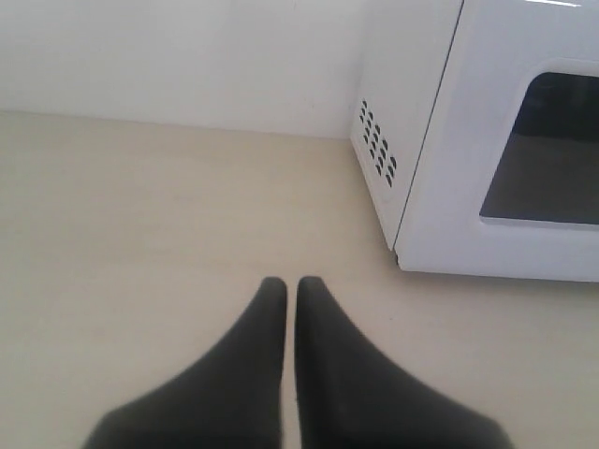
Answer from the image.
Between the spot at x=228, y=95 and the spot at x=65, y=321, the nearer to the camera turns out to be the spot at x=65, y=321.
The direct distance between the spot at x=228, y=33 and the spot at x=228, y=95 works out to 8.4 centimetres.
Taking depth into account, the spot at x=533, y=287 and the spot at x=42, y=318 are 42.8 centimetres apart.
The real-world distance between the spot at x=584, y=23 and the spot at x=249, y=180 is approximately 37.6 centimetres.
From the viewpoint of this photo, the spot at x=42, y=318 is 35.8 centimetres away.
